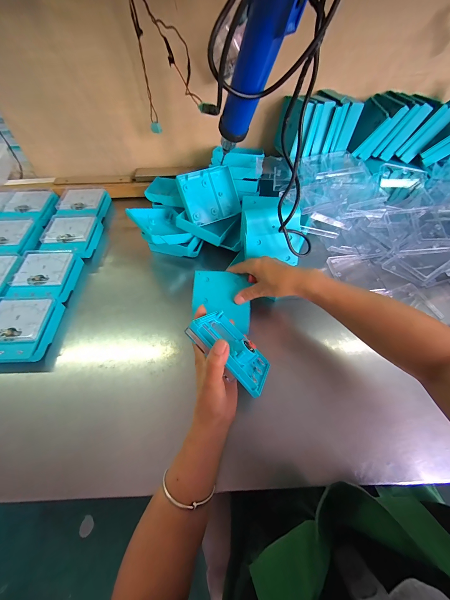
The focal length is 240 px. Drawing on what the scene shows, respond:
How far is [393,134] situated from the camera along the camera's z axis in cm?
48.0

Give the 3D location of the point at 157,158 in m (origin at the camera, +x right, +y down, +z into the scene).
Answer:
(-0.174, -0.362, 0.606)

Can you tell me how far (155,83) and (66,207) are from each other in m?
0.34

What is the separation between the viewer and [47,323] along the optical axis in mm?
413

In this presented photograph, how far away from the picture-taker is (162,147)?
58.8cm

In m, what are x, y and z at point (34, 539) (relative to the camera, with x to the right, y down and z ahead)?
(-0.659, 0.828, 0.817)

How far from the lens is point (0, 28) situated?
17.42 inches

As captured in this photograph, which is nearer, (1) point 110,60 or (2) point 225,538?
(2) point 225,538

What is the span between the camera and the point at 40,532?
0.82 meters

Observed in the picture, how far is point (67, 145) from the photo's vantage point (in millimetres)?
599

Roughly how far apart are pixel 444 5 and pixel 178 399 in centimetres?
81.4

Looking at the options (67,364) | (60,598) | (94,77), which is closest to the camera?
(67,364)

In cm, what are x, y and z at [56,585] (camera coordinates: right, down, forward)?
(-56.0, 95.0, 78.8)

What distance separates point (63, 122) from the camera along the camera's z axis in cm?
56.6

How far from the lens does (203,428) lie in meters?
0.28

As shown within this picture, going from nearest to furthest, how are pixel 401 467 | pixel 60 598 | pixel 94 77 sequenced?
pixel 401 467, pixel 94 77, pixel 60 598

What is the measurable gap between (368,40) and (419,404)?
2.212ft

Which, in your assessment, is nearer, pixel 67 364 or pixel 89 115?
pixel 67 364

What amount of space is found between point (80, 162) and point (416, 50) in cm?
78.3

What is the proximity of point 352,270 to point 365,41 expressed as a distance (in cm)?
44.8

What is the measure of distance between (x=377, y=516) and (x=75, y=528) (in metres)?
1.12

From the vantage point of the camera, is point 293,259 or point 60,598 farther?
point 60,598

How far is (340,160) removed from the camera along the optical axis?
50.6 centimetres
